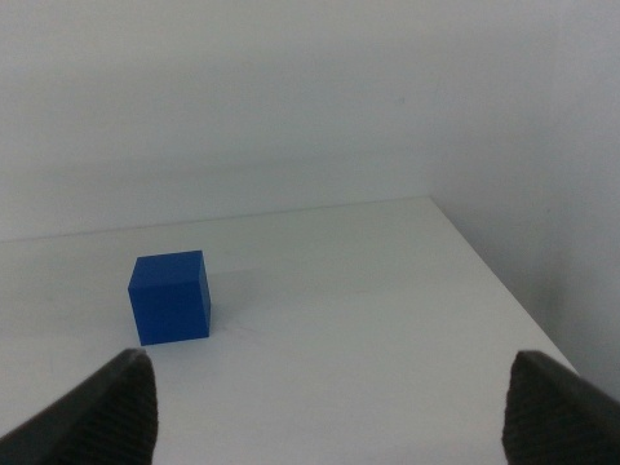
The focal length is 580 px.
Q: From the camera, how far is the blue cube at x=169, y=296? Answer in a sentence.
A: The z-distance from the camera to the blue cube at x=169, y=296 is 43.0 centimetres.
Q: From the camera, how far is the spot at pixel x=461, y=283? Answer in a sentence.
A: The z-distance from the camera to the spot at pixel x=461, y=283 is 50.5 centimetres.
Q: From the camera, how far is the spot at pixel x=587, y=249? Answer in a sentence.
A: The z-distance from the camera to the spot at pixel x=587, y=249 is 62.1 centimetres.
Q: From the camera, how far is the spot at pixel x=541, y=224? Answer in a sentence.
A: The z-distance from the camera to the spot at pixel x=541, y=224 is 71.2 centimetres.
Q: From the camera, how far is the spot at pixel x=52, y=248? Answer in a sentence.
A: The z-distance from the camera to the spot at pixel x=52, y=248 is 62.0 centimetres.
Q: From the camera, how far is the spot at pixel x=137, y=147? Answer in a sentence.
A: The z-distance from the camera to the spot at pixel x=137, y=147 is 62.3 centimetres.
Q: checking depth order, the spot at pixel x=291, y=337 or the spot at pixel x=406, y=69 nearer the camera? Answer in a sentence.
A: Of the spot at pixel x=291, y=337 and the spot at pixel x=406, y=69, the shallower in depth is the spot at pixel x=291, y=337.
